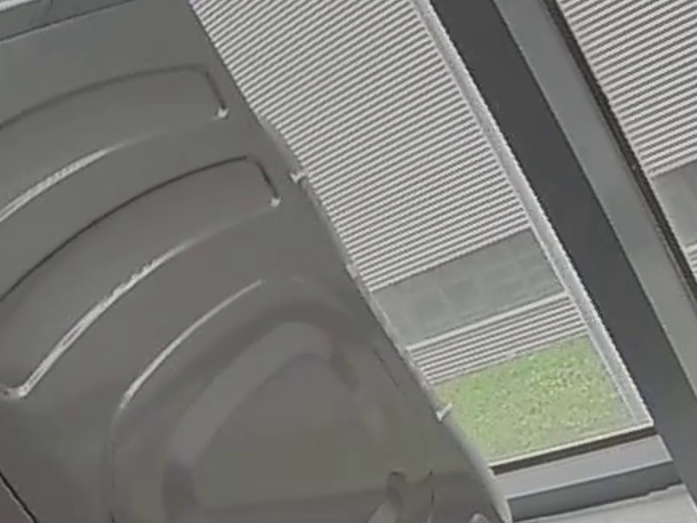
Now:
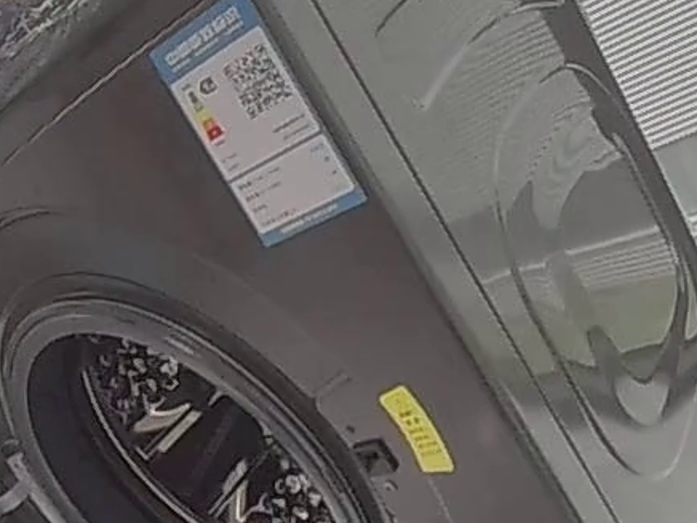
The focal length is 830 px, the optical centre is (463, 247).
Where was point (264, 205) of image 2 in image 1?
out of view
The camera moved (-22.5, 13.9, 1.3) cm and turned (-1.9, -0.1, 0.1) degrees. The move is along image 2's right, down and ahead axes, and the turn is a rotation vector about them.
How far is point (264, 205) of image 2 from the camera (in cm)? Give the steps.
In image 1: out of view, so can't triangulate
Depth ≈ 39.2 cm
